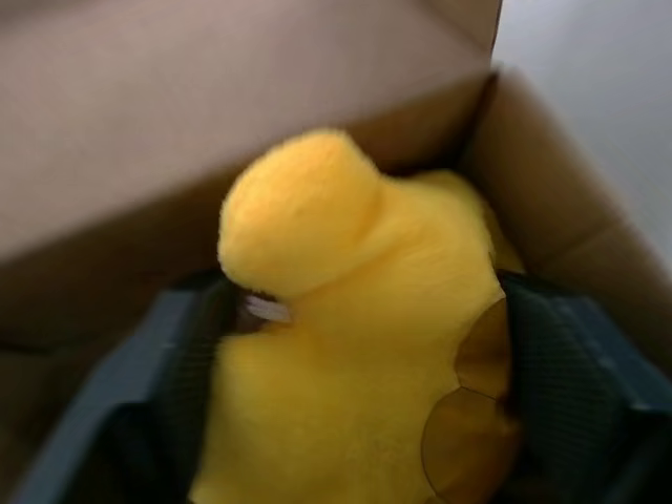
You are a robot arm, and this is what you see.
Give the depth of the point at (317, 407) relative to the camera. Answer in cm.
approx. 7.6 cm

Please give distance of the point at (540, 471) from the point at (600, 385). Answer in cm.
approx. 2.7 cm

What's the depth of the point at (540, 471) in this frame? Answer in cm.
approx. 7.8 cm

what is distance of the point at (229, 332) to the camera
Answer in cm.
approx. 8.4 cm

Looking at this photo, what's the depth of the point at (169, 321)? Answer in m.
approx. 0.070 m

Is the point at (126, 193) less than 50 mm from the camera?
no

